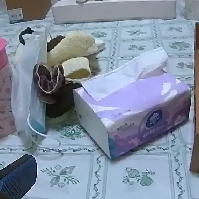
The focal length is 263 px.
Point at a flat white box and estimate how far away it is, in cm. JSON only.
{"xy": [116, 9], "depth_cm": 70.9}
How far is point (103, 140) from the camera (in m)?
0.316
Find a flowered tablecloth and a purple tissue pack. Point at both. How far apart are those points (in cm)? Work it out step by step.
Flowered tablecloth: pixel (143, 178), depth ≈ 30.6 cm
Purple tissue pack: pixel (140, 112), depth ≈ 31.5 cm
Gap in the image plane ≈ 8.1 cm
Depth gap = 31.5 - 30.6 = 0.9 cm
Total distance = sqrt(gap in the image plane^2 + depth gap^2) = sqrt(8.1^2 + 0.9^2) = 8.1 cm
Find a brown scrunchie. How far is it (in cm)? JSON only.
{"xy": [48, 80], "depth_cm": 35.5}
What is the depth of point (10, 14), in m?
0.774
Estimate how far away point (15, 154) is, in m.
0.348
